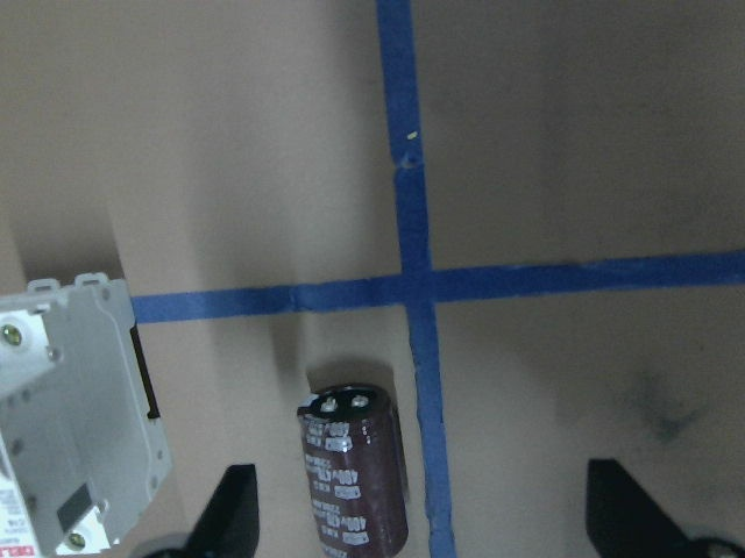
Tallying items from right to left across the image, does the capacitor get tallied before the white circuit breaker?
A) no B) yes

B

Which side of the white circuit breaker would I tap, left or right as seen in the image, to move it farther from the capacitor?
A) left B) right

B

